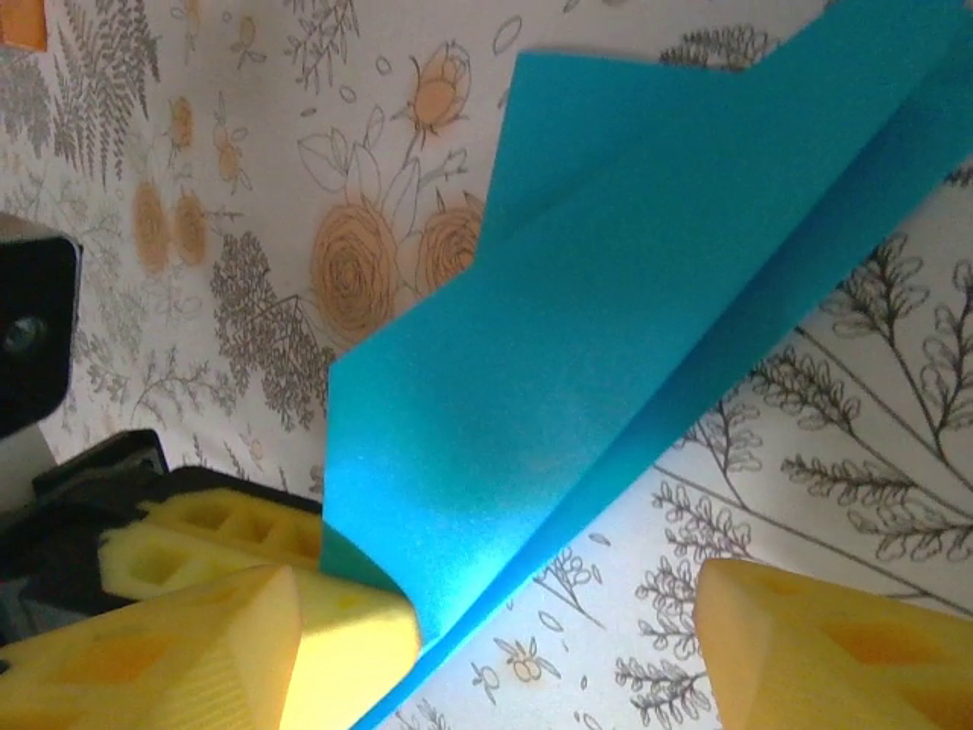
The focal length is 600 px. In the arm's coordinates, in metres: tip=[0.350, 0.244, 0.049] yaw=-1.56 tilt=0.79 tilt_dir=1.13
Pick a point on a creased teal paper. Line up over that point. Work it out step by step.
Creased teal paper: pixel (839, 242)
Going straight down, the gripper lands at: (616, 522)
Gap right in the image ≈ 0.038 m
Gap up in the image ≈ 0.054 m
Image right, in the arm's axes = (cos(yaw), sin(yaw)) = (cos(-1.56), sin(-1.56)) = (0.011, -1.000)
Image up, in the arm's axes = (-sin(yaw), cos(yaw)) = (1.000, 0.011)
Move = gap right · image right + gap up · image up = 0.038 · (0.011, -1.000) + 0.054 · (1.000, 0.011) = (0.054, -0.037) m
Goal = tip + move = (0.350, 0.244) + (0.054, -0.037) = (0.404, 0.207) m
Distance to move = √(0.054² + (-0.037)²) = 0.065 m
Lined up before moving (within 0.02 m)? 0.065 ≥ 0.02, so no
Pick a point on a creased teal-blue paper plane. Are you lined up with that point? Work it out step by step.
Creased teal-blue paper plane: pixel (646, 262)
Going straight down, the gripper lands at: (616, 522)
Gap right in the image ≈ 0.012 m
Gap up in the image ≈ 0.051 m
Image right, in the arm's axes = (cos(yaw), sin(yaw)) = (cos(-1.56), sin(-1.56)) = (0.011, -1.000)
Image up, in the arm's axes = (-sin(yaw), cos(yaw)) = (1.000, 0.011)
Move = gap right · image right + gap up · image up = 0.012 · (0.011, -1.000) + 0.051 · (1.000, 0.011) = (0.051, -0.011) m
Goal = tip + move = (0.350, 0.244) + (0.051, -0.011) = (0.401, 0.233) m
Distance to move = √(0.051² + (-0.011)²) = 0.052 m
Lined up (within 0.02 m)? 0.052 ≥ 0.02, so no
